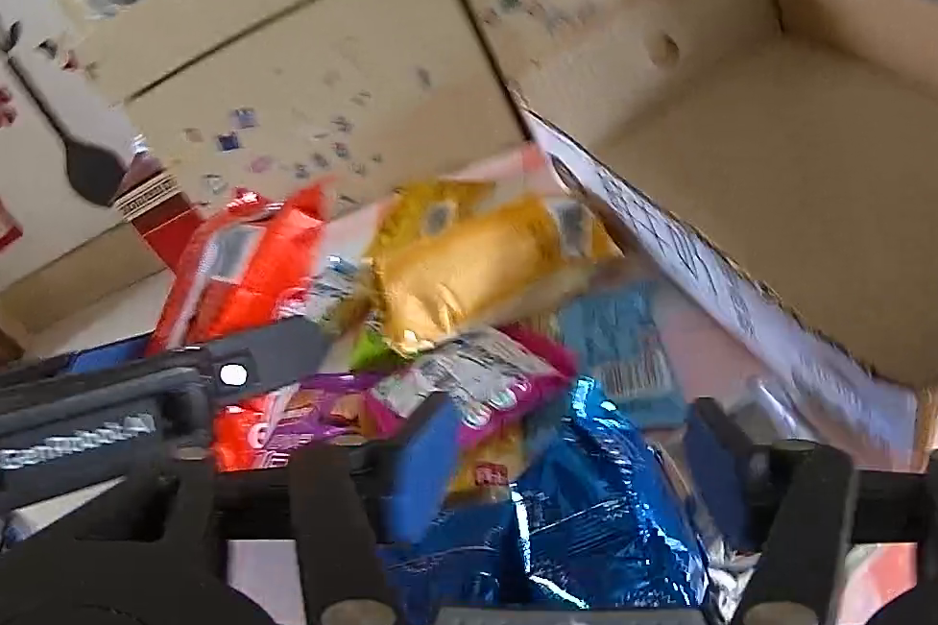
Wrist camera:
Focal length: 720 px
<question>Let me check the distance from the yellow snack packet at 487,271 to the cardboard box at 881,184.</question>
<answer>0.200 m</answer>
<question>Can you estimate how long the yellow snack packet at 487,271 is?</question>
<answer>0.119 m</answer>
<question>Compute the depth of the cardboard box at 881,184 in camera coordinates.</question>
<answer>0.333 m</answer>
